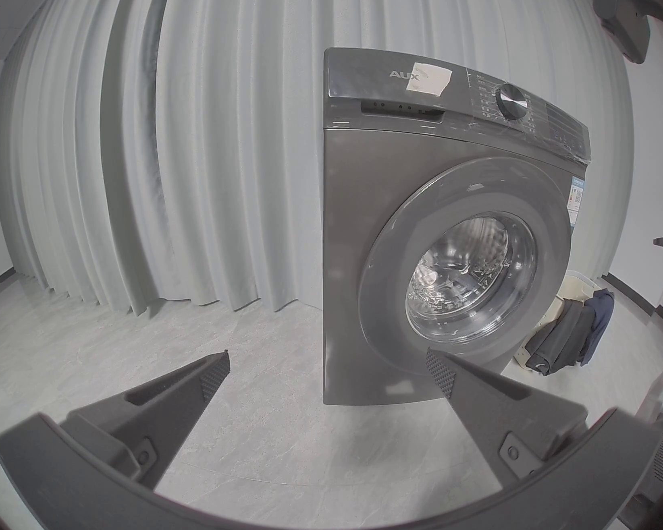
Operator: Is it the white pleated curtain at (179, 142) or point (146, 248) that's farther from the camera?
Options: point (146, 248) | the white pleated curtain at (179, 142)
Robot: point (146, 248)
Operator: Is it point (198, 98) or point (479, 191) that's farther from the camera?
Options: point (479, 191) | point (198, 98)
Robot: point (198, 98)
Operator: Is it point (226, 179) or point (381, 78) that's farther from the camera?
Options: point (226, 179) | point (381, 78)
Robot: point (226, 179)
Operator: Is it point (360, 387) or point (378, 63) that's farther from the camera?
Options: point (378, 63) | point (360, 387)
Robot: point (360, 387)
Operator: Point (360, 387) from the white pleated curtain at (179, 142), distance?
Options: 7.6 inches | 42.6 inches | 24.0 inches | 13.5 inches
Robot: 42.6 inches
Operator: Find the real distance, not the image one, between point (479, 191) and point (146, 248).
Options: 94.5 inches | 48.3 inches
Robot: 48.3 inches
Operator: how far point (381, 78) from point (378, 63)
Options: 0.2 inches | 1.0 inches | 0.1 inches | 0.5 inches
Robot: 1.0 inches
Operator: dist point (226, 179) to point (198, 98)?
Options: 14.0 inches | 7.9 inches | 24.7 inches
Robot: 14.0 inches
